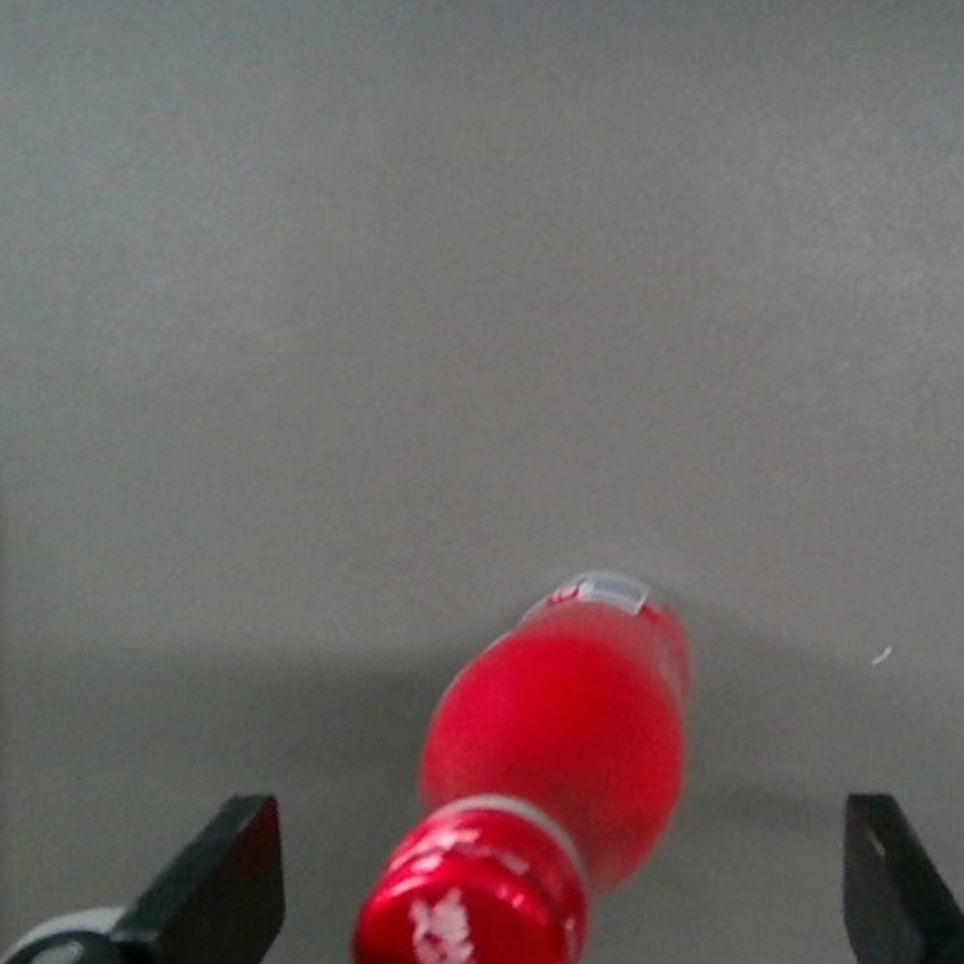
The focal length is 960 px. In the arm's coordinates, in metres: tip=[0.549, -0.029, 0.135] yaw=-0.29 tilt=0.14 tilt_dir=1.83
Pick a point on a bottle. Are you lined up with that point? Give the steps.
Bottle: pixel (555, 741)
Spot straight below the gripper: (553, 811)
Error right in the picture: about 0.001 m
Error up in the picture: about 0.012 m
Picture right, in the arm's axes = (cos(yaw), sin(yaw)) = (cos(-0.29), sin(-0.29)) = (0.958, -0.286)
Picture up, in the arm's axes = (-sin(yaw), cos(yaw)) = (0.286, 0.958)
Move = error right * picture right + error up * picture up = 0.001 * (0.958, -0.286) + 0.012 * (0.286, 0.958) = (0.004, 0.011) m
Target = tip + move = (0.549, -0.029) + (0.004, 0.011) = (0.553, -0.018) m
Distance to move = sqrt(0.004^2 + 0.011^2) = 0.012 m
Lined up (within 0.02 m)? 0.012 < 0.02, so yes
